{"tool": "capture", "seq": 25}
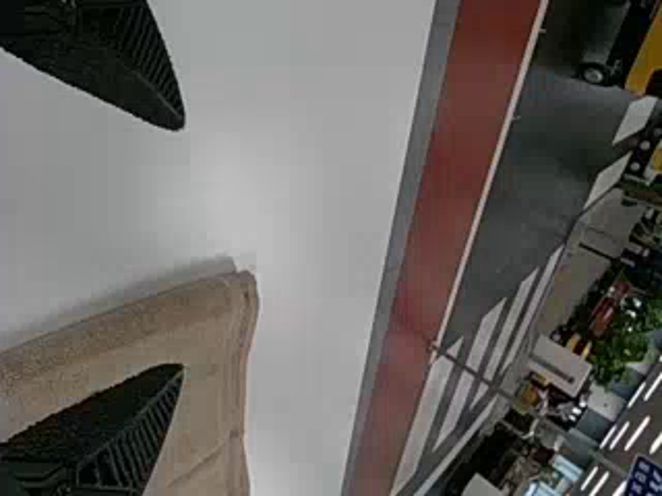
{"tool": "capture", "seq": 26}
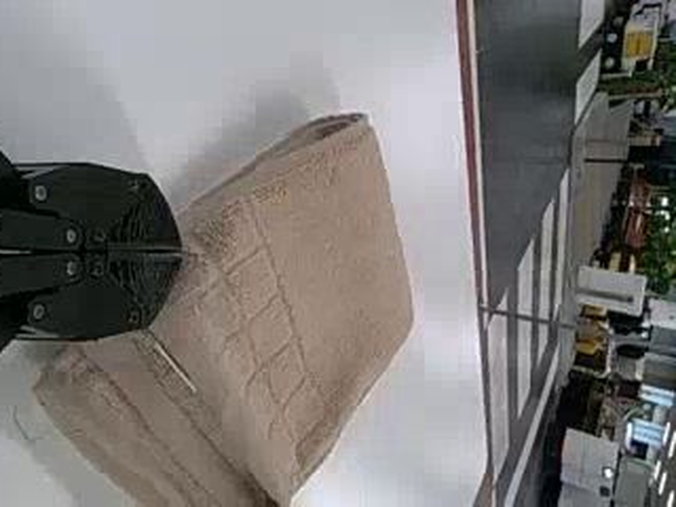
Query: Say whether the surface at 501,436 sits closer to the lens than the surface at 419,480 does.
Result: no
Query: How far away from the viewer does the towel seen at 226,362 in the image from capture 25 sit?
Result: 0.41 meters
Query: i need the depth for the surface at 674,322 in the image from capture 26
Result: 10.08 meters
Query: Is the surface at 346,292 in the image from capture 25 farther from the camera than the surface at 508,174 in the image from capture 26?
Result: no
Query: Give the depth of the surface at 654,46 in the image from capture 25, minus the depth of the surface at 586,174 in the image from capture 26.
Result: -4.02 meters
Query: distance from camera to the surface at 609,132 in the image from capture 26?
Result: 7.79 meters
